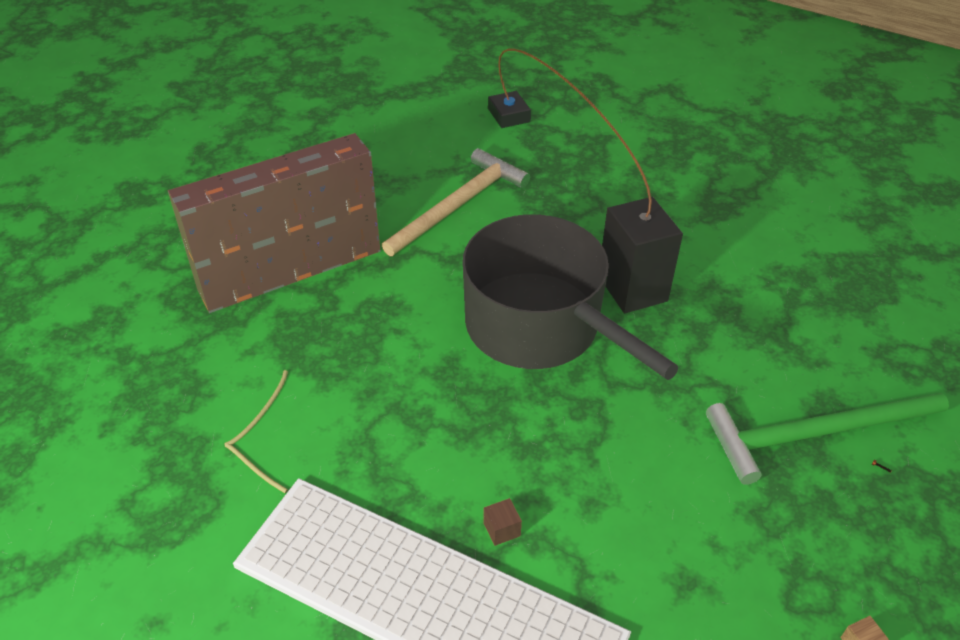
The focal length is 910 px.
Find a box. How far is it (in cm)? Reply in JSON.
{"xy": [278, 220], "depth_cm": 128.6}
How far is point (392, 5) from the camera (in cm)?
199.0
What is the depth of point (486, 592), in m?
1.014
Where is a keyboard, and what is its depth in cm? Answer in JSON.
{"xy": [401, 578], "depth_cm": 102.1}
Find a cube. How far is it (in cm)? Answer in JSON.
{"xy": [502, 521], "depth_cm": 105.4}
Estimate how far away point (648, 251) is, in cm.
125.7
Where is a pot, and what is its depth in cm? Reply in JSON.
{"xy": [541, 281], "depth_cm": 137.8}
